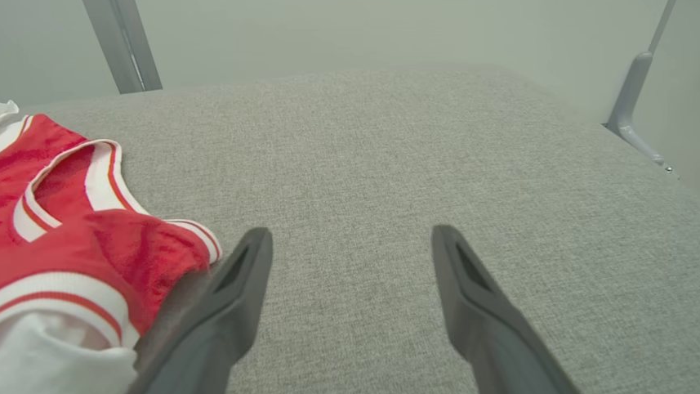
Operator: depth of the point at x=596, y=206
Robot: 254mm
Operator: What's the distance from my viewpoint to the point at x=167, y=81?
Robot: 703mm
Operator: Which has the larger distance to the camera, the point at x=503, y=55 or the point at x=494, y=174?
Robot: The point at x=503, y=55
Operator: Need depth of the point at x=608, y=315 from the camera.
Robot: 192mm
